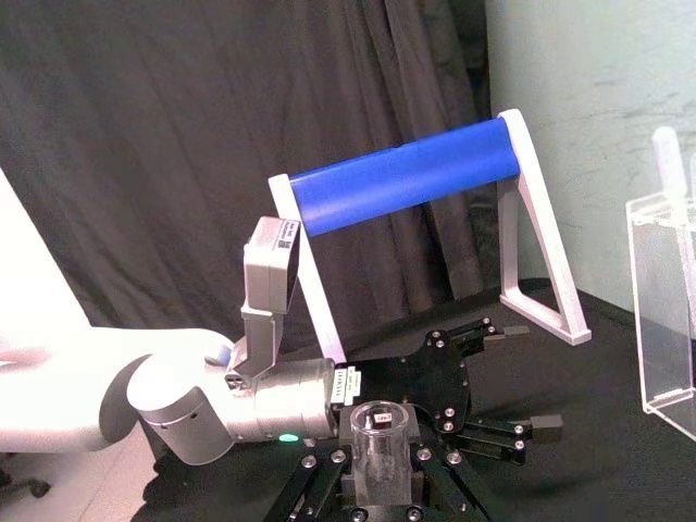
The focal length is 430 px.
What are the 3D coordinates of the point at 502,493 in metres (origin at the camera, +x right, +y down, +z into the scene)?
(0.119, 0.178, 0.335)

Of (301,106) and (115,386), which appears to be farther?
(301,106)

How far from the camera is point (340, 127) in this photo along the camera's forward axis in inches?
41.04

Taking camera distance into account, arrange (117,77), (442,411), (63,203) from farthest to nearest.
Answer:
1. (63,203)
2. (117,77)
3. (442,411)

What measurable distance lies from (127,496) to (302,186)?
1778mm

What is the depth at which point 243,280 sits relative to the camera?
46.95 inches

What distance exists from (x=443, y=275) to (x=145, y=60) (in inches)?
35.61

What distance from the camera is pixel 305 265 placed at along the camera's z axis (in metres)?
0.456

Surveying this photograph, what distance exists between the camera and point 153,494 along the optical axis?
447 mm

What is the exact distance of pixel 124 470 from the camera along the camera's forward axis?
1839 millimetres

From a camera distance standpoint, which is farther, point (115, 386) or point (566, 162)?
point (566, 162)

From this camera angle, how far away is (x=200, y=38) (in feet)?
3.394

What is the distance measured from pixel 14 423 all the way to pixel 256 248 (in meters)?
0.269

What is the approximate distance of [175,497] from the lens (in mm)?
434

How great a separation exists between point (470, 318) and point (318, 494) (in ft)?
1.749

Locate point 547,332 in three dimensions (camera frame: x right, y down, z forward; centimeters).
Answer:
(24.6, 8.1, 53.7)

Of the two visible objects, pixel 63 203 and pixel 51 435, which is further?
pixel 63 203

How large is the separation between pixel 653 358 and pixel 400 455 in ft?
1.061

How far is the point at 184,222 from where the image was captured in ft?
3.815

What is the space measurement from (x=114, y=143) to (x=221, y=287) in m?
0.472

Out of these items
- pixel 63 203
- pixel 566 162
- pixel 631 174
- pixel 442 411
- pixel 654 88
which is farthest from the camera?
pixel 63 203

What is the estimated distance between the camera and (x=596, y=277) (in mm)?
1018

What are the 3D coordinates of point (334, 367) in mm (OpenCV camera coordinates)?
(-14, 75, 324)
